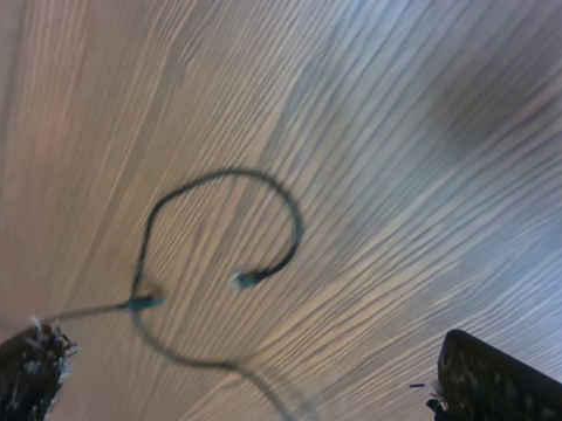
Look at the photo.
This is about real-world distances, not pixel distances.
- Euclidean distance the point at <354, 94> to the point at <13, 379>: 10 inches.
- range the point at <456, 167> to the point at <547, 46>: 3 inches.
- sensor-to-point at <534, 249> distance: 10 inches.
